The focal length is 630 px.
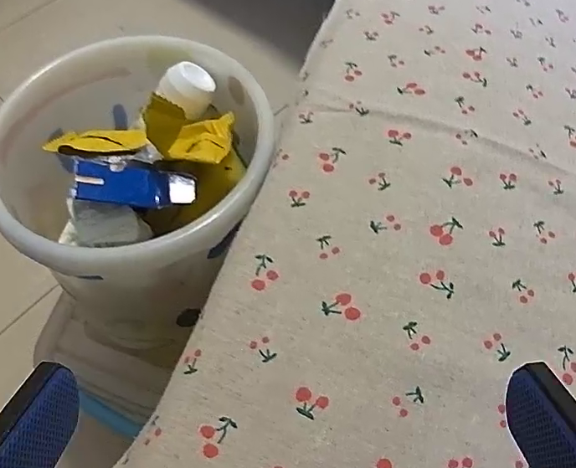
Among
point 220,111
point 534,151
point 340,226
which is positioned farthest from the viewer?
point 220,111

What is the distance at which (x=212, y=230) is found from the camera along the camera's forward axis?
0.260 meters

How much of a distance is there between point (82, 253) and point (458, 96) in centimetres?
23.5

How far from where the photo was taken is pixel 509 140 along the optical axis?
279mm

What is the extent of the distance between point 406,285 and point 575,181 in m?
0.129

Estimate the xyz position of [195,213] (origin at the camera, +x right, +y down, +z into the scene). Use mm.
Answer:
(-52, -11, 287)

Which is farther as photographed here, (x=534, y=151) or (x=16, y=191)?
(x=16, y=191)

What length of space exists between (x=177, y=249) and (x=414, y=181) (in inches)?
4.95

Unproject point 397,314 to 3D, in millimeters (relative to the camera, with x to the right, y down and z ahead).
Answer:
(47, 35, 220)

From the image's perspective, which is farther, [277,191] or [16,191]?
[16,191]

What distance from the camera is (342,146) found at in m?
0.283

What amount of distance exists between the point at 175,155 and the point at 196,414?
14.0cm

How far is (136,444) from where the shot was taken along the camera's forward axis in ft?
0.656

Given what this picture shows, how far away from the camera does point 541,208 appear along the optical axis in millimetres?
254

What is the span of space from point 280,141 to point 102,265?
11.9cm

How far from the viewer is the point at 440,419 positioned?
0.633ft

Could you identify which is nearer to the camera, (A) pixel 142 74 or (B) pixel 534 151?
(B) pixel 534 151

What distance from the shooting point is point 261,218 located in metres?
0.256

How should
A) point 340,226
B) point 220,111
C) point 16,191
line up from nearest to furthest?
point 340,226 → point 16,191 → point 220,111

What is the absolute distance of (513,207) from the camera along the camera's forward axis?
0.255 m

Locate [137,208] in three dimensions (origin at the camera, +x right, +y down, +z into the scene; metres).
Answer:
(-0.083, -0.014, 0.277)

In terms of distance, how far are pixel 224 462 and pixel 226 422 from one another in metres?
0.017

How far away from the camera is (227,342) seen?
0.219 m
